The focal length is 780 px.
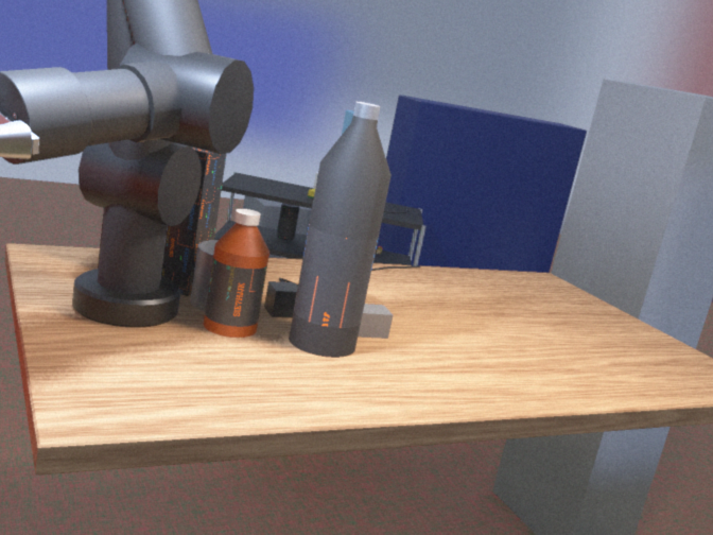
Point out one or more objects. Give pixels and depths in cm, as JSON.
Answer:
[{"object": "cube", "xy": [280, 298], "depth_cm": 106.8}, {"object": "bottle", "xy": [342, 240], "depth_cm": 93.2}]

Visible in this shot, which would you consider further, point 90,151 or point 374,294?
point 374,294

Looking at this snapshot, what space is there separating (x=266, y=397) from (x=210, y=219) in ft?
1.14

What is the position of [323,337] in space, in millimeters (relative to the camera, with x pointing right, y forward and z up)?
(-41, 965, -86)

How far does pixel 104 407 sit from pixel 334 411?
234 mm

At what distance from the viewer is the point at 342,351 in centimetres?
98.0

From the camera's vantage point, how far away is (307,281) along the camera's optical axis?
962 millimetres

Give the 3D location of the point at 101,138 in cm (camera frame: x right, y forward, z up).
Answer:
(-23.7, 72.9, 12.0)

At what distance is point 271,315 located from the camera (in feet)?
3.52

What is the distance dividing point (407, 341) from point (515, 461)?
1.45 m

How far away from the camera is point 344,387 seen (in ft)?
2.94

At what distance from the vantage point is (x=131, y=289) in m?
0.96

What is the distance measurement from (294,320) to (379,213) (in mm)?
174

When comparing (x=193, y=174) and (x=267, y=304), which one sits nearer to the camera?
(x=193, y=174)

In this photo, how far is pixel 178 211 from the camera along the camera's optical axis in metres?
0.95

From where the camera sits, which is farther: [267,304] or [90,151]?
[267,304]

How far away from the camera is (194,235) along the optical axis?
1.06 m

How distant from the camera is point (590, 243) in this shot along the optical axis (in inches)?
84.25
